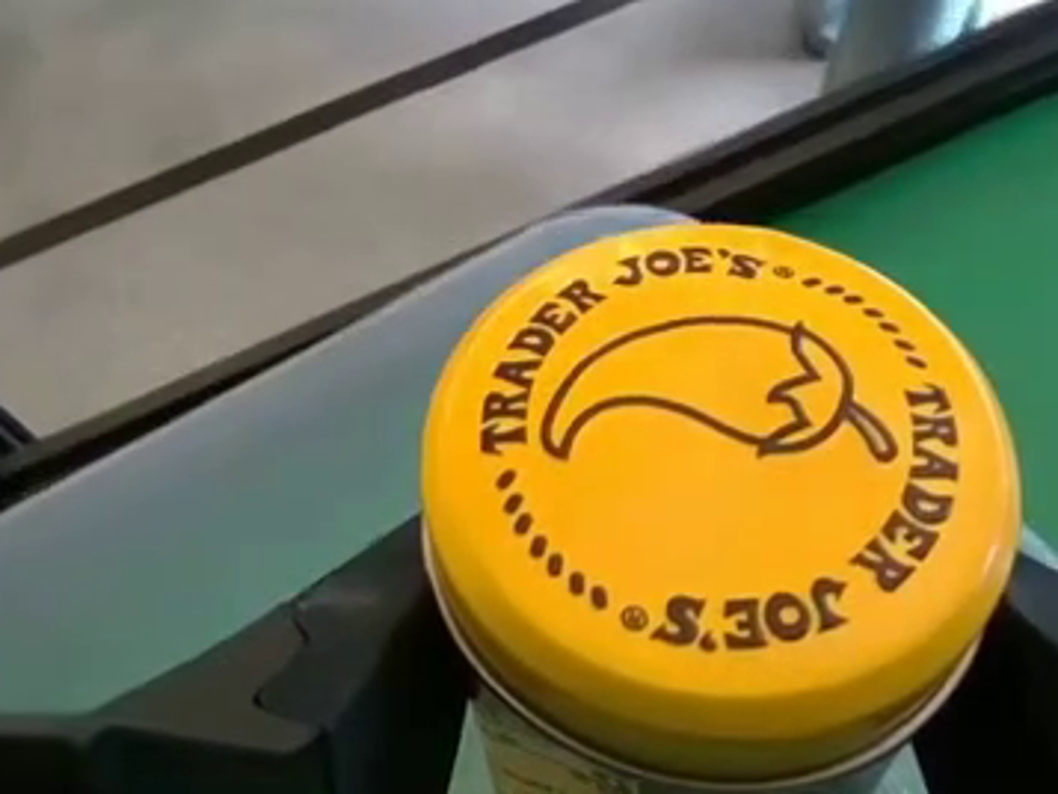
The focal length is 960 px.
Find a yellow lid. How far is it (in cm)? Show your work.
Pixel: (721, 475)
Edges: (425, 502), (1017, 502)
Size in pixels = 1017 - 425 = 592 px
Real size ≈ 4.6 cm
Depth = focal length × real size / size in pixels = 960 × 4.6 / 592 = 7.5 cm
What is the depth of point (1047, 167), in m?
0.264
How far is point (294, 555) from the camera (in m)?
0.164
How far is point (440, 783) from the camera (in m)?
0.087
